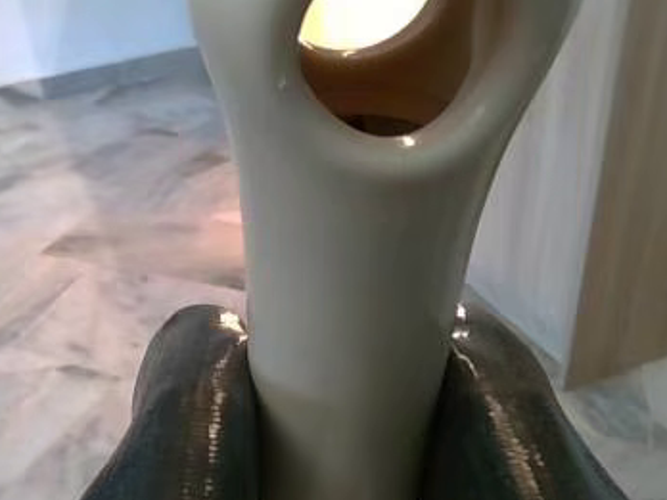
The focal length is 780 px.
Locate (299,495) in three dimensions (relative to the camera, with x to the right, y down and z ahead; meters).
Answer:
(-0.004, 0.027, 0.082)

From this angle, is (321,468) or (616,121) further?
(616,121)

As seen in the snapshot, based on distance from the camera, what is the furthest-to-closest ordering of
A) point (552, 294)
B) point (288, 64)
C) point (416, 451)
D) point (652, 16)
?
point (552, 294) > point (652, 16) > point (416, 451) > point (288, 64)

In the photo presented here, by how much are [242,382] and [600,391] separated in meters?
1.219

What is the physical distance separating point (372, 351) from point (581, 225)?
1.062 m

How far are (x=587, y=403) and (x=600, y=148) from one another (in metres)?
0.399

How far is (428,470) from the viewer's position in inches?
3.26

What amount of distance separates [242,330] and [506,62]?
42mm

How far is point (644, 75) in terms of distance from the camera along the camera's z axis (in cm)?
98.0

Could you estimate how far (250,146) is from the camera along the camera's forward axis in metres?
0.064

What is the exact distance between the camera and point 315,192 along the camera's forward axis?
6.3cm

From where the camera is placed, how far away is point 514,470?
0.067m

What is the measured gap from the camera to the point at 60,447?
1.142m

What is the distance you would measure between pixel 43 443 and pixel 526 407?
1208mm

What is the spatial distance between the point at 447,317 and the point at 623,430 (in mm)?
1157

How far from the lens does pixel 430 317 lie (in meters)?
0.073

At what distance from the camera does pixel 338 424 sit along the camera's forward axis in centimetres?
7.6

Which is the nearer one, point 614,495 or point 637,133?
point 614,495

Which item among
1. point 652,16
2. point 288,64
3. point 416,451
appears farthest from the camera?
point 652,16

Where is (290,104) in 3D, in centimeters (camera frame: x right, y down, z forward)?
(-0.3, -1.1, 6.0)

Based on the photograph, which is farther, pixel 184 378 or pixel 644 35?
pixel 644 35

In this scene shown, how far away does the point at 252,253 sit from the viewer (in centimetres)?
7.7

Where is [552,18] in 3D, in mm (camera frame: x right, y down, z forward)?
(17, -18, 64)
